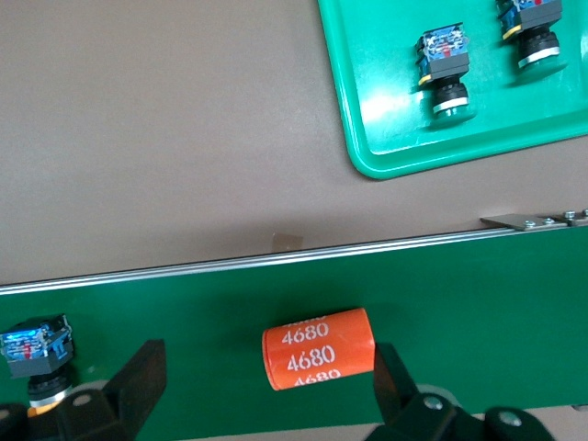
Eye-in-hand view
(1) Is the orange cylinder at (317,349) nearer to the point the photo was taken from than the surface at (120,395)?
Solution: Nope.
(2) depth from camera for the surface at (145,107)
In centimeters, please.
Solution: Approximately 33.9 cm.
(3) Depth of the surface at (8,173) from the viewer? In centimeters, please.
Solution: Approximately 35.3 cm.
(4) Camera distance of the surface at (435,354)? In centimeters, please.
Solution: Approximately 28.7 cm.
